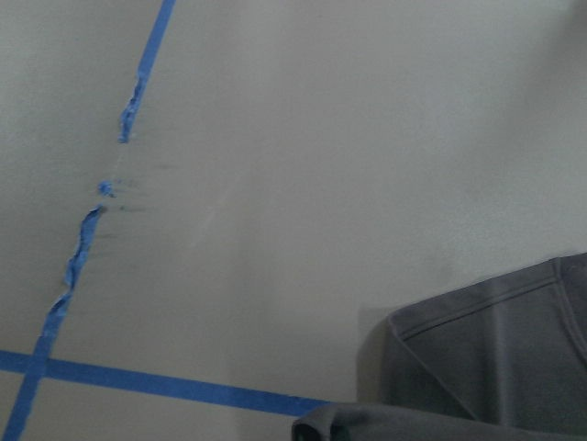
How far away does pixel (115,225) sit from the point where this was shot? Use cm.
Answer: Approximately 26.4 cm
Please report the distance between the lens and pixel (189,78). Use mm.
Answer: Approximately 310 mm
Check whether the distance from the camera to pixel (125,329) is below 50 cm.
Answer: Yes
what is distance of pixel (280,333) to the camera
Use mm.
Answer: Approximately 246 mm
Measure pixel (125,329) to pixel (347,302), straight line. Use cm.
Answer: Approximately 12.9 cm
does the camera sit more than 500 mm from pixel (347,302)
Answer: No
